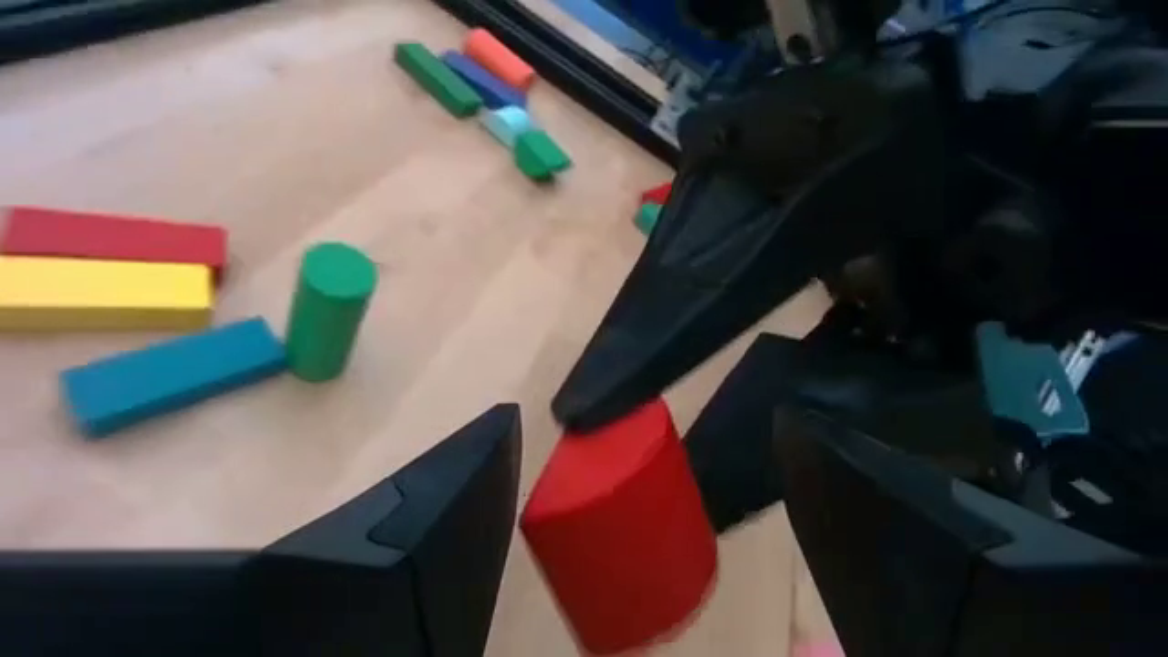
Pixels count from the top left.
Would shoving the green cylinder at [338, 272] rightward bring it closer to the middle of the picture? Yes
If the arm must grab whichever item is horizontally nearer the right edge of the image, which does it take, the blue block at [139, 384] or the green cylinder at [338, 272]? The green cylinder
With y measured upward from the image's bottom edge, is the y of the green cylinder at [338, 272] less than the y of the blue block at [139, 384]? No
